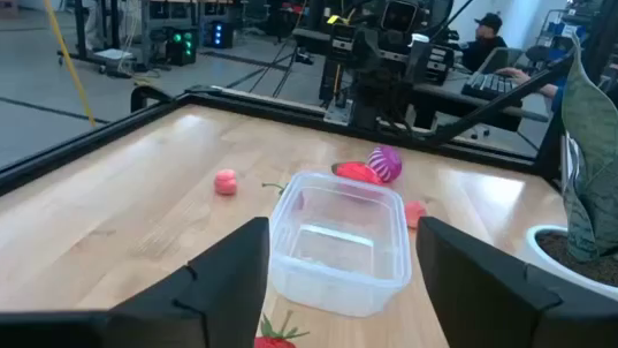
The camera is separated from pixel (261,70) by 363.3 cm.
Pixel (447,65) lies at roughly 55.9 cm from the camera.
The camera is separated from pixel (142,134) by 58.5 cm.
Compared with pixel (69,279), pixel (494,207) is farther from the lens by 25.4 cm.
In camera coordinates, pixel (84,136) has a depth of 50.8 cm.
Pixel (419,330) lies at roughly 31.1 cm from the camera.
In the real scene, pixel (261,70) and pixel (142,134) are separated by 319.6 cm, point to point.
